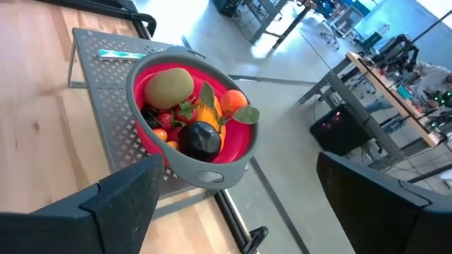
Question: Tell me whether the jaws would still fall short of the red colander bowl at (x=239, y=140) once pushed 4 in along their axis.
Answer: yes

